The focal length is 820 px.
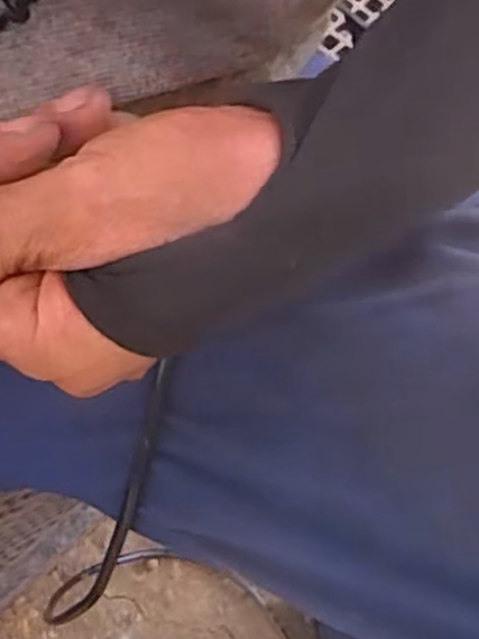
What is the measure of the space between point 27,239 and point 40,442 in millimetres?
154

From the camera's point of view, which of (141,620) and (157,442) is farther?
(141,620)

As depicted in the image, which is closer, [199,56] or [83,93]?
[83,93]

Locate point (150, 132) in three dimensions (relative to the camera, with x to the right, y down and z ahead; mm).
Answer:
(-20, -42, 183)

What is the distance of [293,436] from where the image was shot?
282 millimetres

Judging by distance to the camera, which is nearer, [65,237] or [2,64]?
[65,237]

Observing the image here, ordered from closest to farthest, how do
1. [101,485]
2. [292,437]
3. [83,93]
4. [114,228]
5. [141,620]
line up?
[114,228]
[83,93]
[292,437]
[101,485]
[141,620]

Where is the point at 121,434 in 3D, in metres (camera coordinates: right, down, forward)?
(-0.046, 0.045, 0.315)

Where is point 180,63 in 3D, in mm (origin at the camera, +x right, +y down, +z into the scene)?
(-18, -79, 252)

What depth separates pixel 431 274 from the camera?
277 mm

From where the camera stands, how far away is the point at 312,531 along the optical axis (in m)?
0.281

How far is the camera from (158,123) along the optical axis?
0.185 m

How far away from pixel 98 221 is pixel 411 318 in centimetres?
12.6

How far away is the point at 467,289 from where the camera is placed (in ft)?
0.894

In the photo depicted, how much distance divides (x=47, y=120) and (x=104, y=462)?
161 millimetres

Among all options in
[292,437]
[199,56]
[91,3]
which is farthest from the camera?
[292,437]

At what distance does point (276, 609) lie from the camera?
0.688 metres

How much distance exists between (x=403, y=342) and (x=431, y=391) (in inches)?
0.72

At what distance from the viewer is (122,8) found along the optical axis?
23.6 centimetres

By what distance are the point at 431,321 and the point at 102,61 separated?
129 millimetres

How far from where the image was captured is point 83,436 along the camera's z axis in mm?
318

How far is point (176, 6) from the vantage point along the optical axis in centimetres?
24.3
